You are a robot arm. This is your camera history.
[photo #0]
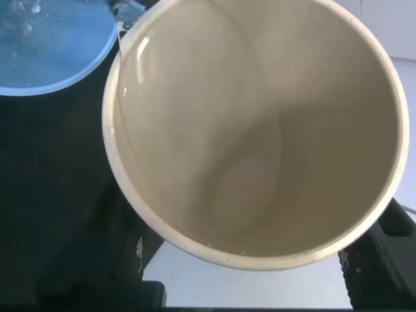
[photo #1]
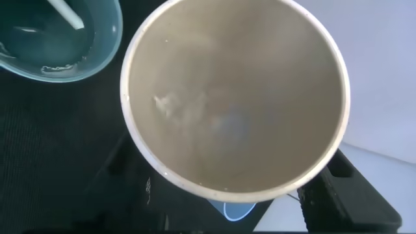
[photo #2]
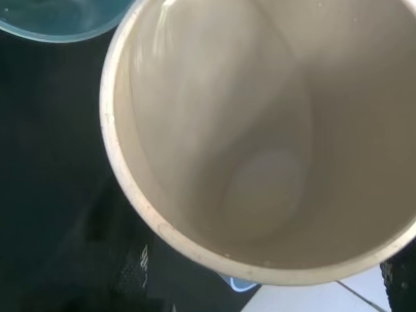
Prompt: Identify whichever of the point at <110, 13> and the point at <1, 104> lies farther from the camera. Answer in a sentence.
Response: Between the point at <110, 13> and the point at <1, 104>, the one lying at greater depth is the point at <1, 104>.

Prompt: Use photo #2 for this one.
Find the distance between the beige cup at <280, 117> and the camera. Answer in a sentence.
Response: The beige cup at <280, 117> sits 12.7 cm from the camera.

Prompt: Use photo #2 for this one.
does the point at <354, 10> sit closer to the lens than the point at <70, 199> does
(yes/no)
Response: Yes.

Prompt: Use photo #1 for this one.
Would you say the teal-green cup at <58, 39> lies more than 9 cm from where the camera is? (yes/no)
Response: Yes.

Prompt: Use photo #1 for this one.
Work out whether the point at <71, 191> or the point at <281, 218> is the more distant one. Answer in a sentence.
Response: Measured from the camera, the farther of the point at <71, 191> and the point at <281, 218> is the point at <281, 218>.

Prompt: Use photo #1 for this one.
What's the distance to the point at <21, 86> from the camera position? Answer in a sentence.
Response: The depth of the point at <21, 86> is 18.3 cm.

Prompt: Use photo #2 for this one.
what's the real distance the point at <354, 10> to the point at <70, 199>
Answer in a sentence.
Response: Measured point to point, the point at <354, 10> and the point at <70, 199> are 23.0 cm apart.

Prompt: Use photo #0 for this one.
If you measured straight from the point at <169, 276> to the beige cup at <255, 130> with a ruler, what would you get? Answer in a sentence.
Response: Measured in 3D, the distance from the point at <169, 276> to the beige cup at <255, 130> is 27.1 cm.

